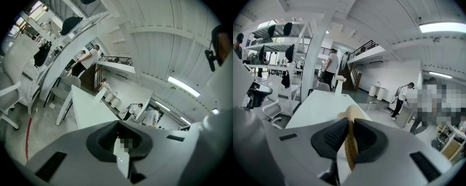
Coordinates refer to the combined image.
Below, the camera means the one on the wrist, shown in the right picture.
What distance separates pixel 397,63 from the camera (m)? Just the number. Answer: 2.327
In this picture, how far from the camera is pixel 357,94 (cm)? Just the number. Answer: 326.8
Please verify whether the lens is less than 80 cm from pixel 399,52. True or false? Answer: False.
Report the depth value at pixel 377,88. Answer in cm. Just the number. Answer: 347.1
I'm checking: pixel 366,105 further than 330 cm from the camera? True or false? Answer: False.
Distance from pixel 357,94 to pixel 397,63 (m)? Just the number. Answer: 2.776
